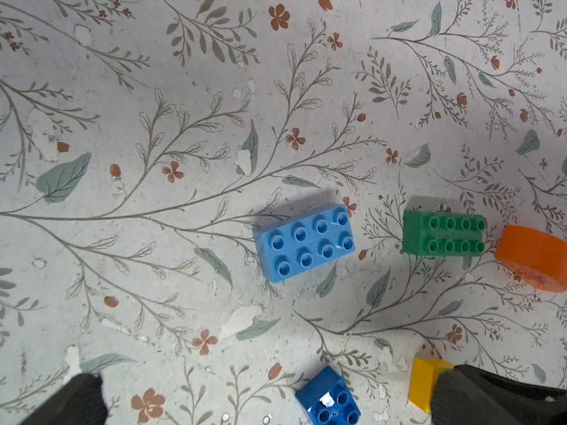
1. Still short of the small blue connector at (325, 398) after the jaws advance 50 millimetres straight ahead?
yes
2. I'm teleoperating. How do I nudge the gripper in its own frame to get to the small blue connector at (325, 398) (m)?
right 0.03 metres, then down 0.14 metres, then forward 0.09 metres
